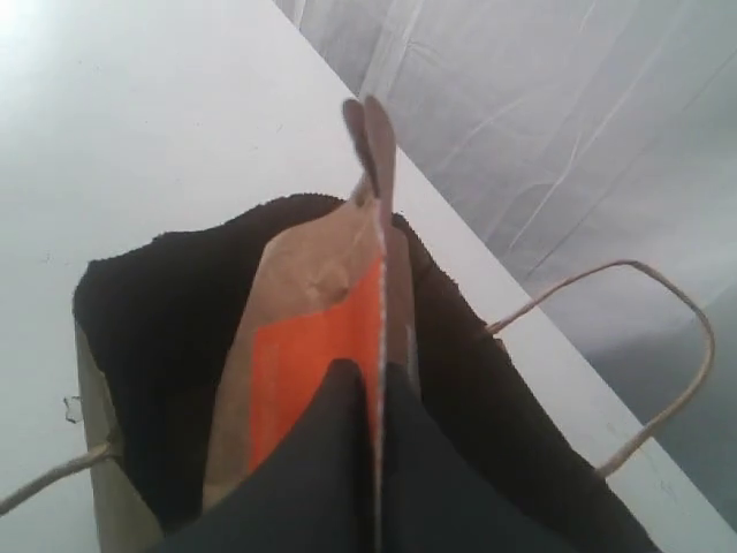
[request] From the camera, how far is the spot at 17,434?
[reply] About 39.7 centimetres from the camera.
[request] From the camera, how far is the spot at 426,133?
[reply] About 86.3 centimetres from the camera.
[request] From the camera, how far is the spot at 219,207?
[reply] About 59.7 centimetres from the camera.
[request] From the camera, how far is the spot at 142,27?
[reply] About 76.0 centimetres from the camera.
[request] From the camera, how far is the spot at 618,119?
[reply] About 62.8 centimetres from the camera.
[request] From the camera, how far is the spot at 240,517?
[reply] About 6.4 centimetres from the camera.
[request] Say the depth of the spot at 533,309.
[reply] I'd estimate 66.2 centimetres.
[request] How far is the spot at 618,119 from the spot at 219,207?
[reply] It's about 44.4 centimetres.
